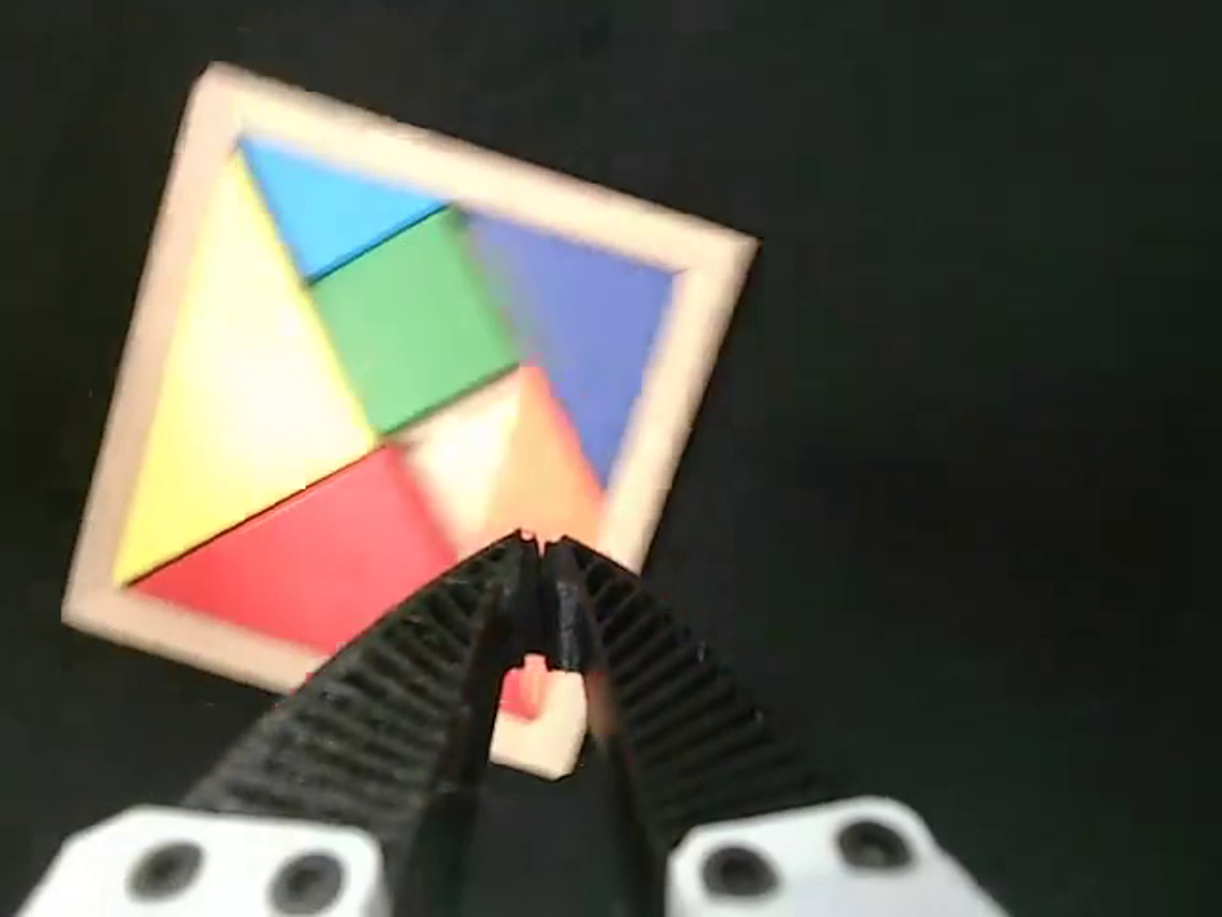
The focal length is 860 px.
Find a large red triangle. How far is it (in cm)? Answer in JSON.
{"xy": [308, 562], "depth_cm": 19.1}
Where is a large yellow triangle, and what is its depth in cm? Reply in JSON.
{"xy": [251, 423], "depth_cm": 18.8}
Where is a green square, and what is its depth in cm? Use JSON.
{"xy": [411, 344], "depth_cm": 18.4}
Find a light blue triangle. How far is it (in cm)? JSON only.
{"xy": [335, 201], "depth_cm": 18.3}
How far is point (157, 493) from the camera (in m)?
0.192
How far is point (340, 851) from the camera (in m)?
0.074
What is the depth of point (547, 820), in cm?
19.8
